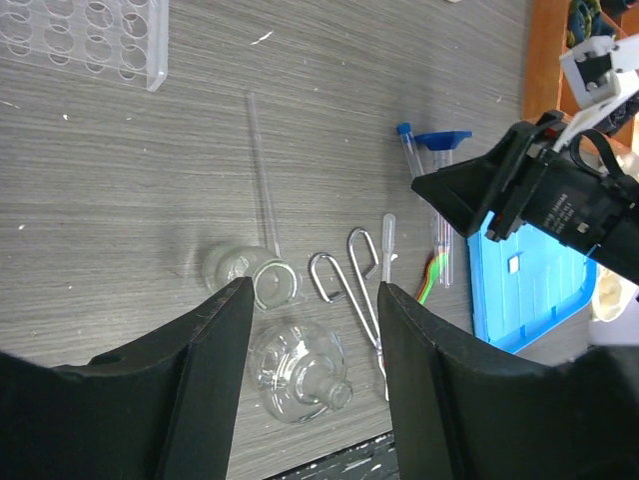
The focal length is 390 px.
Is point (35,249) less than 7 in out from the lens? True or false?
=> false
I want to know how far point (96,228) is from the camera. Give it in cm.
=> About 25.6 cm from the camera.
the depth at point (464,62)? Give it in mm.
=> The camera is 465 mm from point (464,62).
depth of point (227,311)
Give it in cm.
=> 10.6 cm from the camera.
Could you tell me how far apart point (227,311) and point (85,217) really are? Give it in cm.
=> They're about 19.7 cm apart.
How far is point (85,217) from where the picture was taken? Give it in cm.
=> I'd say 25.2 cm.
